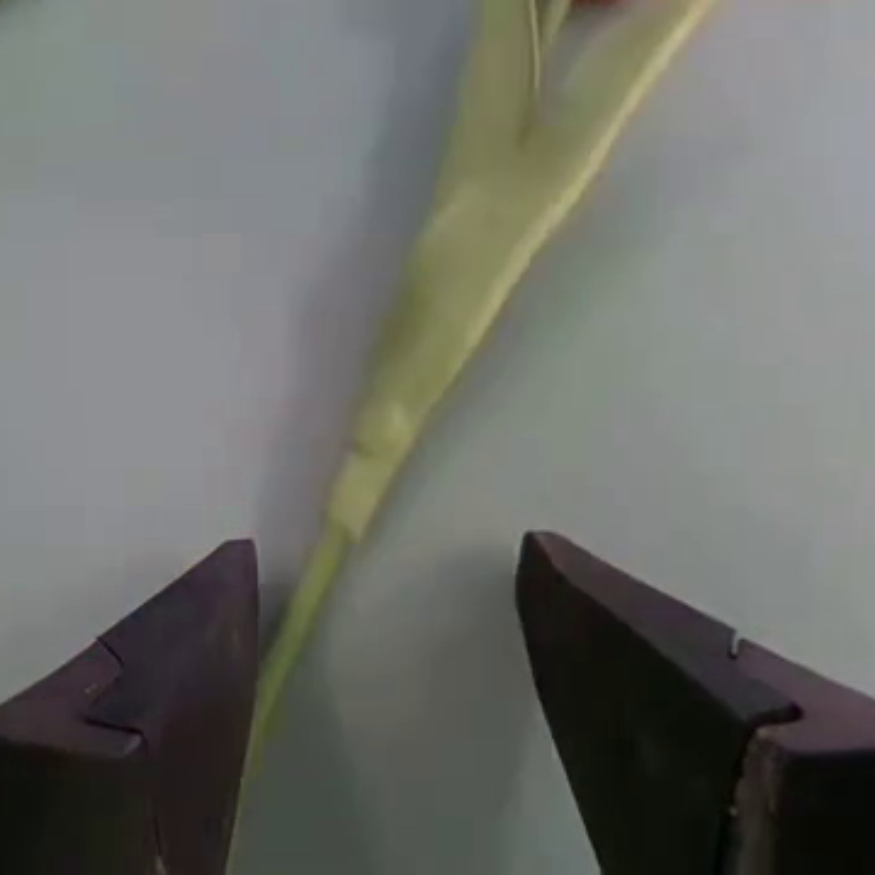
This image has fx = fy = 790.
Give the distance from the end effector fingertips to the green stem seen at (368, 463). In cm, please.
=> about 1.7 centimetres
